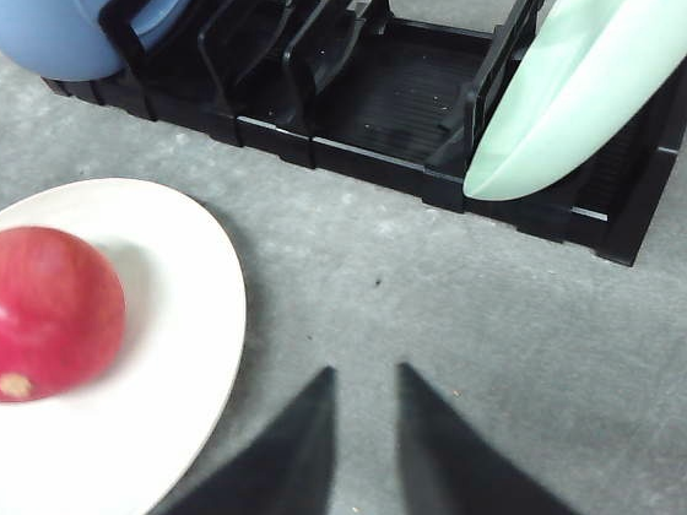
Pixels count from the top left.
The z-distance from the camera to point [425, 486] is 88 mm.
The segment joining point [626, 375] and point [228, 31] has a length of 255 mm.
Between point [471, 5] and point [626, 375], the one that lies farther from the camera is point [471, 5].
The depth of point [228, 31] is 296 mm.
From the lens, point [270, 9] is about 360 mm away.
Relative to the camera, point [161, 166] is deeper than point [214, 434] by 94 mm.
